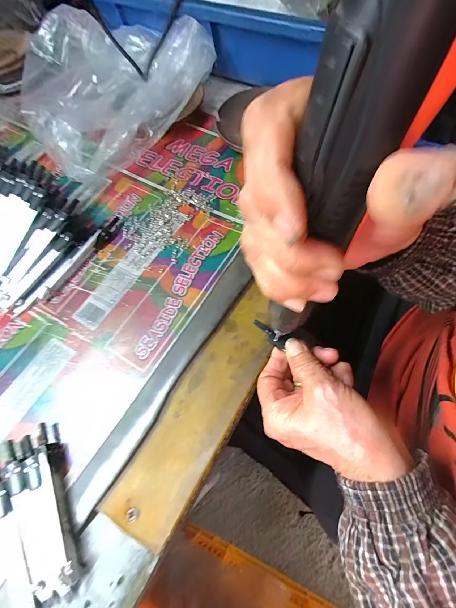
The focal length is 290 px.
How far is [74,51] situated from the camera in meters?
0.459

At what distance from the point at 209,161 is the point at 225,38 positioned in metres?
0.151

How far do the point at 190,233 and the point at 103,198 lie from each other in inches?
4.79

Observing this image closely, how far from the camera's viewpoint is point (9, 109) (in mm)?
457

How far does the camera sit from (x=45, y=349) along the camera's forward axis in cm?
28.0

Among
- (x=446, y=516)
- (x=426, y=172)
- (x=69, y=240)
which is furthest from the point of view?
(x=69, y=240)

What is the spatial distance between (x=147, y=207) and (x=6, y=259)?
145 millimetres

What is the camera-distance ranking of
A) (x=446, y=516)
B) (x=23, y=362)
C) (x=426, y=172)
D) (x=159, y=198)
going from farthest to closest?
(x=159, y=198)
(x=23, y=362)
(x=446, y=516)
(x=426, y=172)

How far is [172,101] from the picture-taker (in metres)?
0.387

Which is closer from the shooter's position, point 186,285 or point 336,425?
point 336,425

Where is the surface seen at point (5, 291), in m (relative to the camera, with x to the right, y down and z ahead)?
(-0.211, -0.009, 0.297)

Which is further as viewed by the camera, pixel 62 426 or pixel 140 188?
pixel 140 188

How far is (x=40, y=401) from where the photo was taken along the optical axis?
0.844ft

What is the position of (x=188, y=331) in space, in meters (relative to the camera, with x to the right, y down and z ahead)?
(-0.034, 0.027, 0.263)

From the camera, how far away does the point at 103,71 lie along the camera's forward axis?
1.492 ft

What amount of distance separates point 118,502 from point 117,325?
0.146 metres

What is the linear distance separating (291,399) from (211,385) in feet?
0.235

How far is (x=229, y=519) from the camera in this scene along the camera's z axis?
2.324ft

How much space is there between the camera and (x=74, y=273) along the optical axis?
0.315 m

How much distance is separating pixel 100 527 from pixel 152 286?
20.1cm

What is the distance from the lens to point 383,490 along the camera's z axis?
147 millimetres

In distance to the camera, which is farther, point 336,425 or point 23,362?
point 23,362

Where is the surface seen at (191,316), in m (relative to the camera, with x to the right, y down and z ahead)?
(-0.032, 0.013, 0.270)
